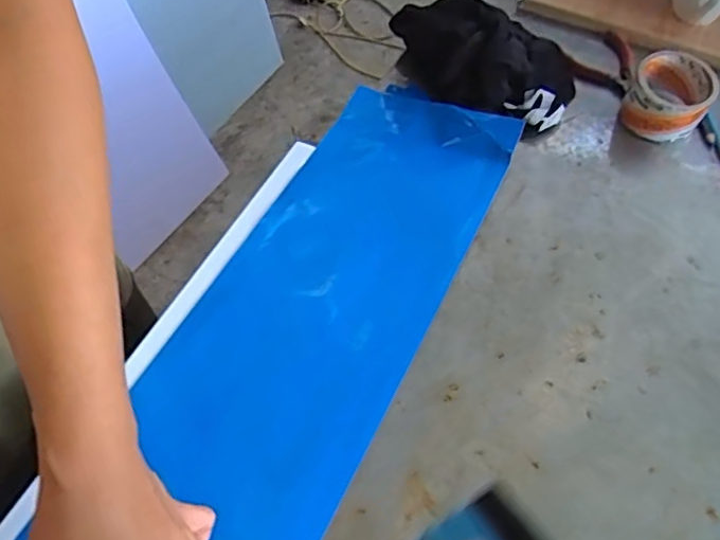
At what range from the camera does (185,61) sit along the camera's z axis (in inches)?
66.67

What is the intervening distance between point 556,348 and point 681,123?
299 millimetres

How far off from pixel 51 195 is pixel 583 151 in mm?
535

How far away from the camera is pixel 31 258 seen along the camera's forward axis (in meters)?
0.330

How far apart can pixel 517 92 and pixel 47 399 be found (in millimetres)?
564

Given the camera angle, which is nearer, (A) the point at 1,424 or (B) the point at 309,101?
(A) the point at 1,424

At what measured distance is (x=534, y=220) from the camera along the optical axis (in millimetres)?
625

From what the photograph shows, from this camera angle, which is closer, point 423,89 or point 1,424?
point 1,424

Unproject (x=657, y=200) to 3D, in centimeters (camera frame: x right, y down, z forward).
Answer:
(31.0, -7.2, 63.7)

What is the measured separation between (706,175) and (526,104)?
0.205 meters

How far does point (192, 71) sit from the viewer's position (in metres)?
1.701

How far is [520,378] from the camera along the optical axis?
1.714ft

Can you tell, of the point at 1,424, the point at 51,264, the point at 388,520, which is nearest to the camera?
the point at 51,264

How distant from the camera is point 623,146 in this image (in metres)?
0.692

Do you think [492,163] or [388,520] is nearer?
[388,520]

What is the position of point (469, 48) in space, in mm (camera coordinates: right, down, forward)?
(123, -246, 698)

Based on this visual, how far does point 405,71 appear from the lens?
75.5 centimetres

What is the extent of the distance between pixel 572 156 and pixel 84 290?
1.720 ft

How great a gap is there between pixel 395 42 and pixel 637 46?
4.397ft

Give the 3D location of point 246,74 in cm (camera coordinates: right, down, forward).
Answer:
(-31.7, -54.8, 180.2)

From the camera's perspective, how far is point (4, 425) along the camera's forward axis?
58.0cm

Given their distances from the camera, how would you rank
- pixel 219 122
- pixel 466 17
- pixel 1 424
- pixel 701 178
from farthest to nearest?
pixel 219 122, pixel 466 17, pixel 701 178, pixel 1 424

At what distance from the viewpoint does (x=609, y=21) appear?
2.652 feet
